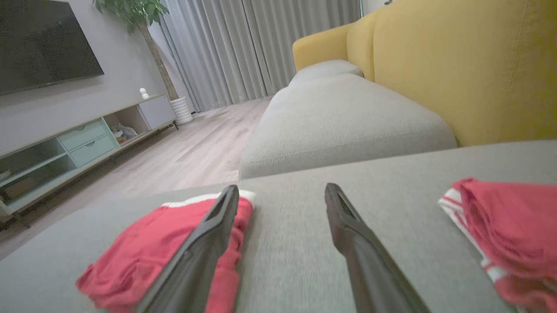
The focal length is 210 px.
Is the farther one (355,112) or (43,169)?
(43,169)

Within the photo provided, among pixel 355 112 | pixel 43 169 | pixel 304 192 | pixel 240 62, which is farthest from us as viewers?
pixel 240 62

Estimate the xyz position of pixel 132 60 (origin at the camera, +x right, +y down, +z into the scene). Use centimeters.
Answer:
(-186.6, -144.8, 267.8)

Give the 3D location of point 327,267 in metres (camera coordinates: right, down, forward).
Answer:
(0.043, 0.082, 0.187)

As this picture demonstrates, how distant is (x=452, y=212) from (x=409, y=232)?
0.138 ft

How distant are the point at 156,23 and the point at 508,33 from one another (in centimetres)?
413.9

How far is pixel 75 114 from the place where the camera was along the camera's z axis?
78.37 inches

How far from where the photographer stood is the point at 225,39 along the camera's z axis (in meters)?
3.240

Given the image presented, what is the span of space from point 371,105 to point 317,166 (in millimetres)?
266

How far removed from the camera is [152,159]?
200.1 cm

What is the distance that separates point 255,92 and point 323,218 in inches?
143.73

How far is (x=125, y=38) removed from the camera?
8.533ft

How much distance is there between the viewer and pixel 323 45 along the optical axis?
2.379 meters

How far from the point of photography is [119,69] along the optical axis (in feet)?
8.177

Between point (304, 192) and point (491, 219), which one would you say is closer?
point (491, 219)

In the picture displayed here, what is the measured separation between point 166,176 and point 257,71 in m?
2.547

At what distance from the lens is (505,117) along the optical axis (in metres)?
0.396

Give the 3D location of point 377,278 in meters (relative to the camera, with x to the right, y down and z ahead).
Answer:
(0.029, 0.030, 0.062)

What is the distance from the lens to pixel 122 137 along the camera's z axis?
2295mm

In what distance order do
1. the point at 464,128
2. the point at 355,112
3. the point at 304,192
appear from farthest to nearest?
the point at 355,112, the point at 464,128, the point at 304,192

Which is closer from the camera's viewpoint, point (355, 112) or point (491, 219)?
point (491, 219)

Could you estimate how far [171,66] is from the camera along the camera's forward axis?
133.80 inches

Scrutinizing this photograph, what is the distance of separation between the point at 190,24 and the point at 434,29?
12.077ft
